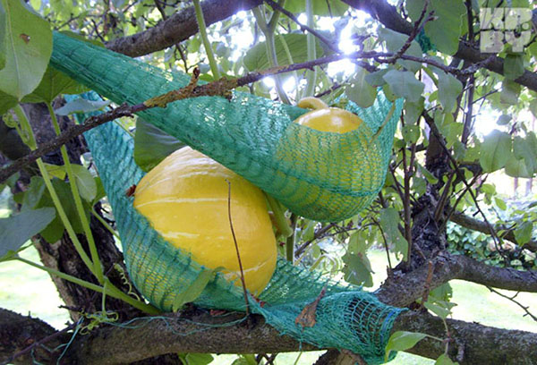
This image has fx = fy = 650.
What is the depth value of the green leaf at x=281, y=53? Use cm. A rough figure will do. 127 cm
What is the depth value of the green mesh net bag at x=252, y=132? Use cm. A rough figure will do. 91 cm
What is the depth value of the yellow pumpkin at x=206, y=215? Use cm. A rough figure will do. 93 cm
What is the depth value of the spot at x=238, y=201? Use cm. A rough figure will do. 95 cm
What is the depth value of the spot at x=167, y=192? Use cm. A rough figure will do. 94 cm
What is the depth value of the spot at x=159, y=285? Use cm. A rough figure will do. 94 cm
